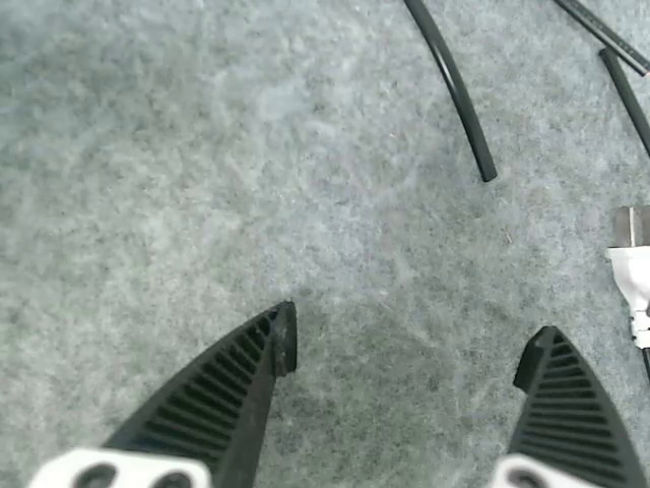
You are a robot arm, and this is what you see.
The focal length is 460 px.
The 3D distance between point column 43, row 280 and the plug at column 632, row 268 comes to 19.9 centimetres.
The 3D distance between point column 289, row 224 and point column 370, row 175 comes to 3.3 centimetres.
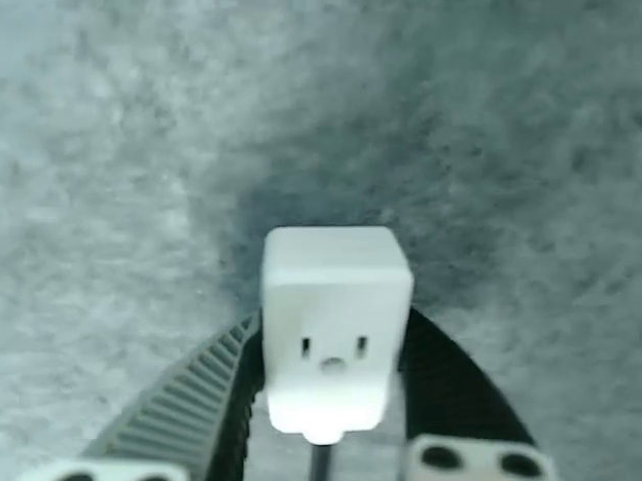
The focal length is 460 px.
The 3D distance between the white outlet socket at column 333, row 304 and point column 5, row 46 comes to 7.8 centimetres.
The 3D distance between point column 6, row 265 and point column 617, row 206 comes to 13.9 centimetres.
